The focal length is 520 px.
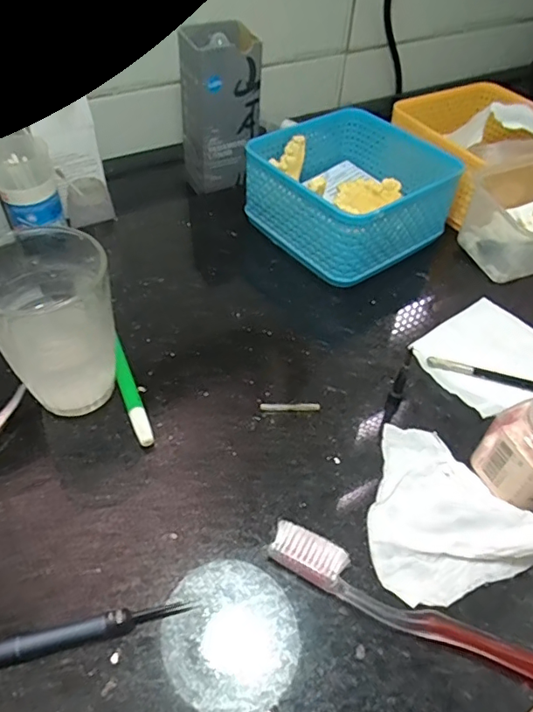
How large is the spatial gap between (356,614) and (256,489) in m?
0.078

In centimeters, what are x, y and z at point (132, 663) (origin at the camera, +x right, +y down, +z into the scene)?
(-5.8, 13.2, 22.6)

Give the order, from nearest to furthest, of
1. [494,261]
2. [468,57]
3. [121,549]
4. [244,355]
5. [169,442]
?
[121,549] < [169,442] < [244,355] < [494,261] < [468,57]

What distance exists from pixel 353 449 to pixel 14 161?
337 millimetres

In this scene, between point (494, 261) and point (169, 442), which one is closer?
point (169, 442)

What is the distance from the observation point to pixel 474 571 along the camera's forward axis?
10.12 inches

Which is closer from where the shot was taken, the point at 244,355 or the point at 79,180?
the point at 244,355

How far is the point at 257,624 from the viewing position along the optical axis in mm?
238

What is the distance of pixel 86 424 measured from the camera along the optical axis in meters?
0.306

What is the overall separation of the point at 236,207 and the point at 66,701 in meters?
0.372

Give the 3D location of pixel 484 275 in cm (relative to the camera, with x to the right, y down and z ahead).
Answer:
(17.2, -6.4, 41.3)

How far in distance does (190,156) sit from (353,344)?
0.828 ft

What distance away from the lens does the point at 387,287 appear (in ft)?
1.324

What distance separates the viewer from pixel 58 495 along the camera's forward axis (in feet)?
0.902

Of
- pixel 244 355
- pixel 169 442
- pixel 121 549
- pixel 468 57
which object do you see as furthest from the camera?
pixel 468 57

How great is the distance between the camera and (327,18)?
0.593 m

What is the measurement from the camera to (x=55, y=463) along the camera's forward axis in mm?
288

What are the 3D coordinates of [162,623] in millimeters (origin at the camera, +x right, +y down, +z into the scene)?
(-47, 120, 236)

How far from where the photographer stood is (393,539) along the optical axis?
0.265 metres

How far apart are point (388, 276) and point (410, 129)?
0.133 m

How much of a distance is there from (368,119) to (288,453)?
1.011 feet

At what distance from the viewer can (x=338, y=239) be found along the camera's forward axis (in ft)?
1.205

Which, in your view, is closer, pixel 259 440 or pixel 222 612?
pixel 222 612
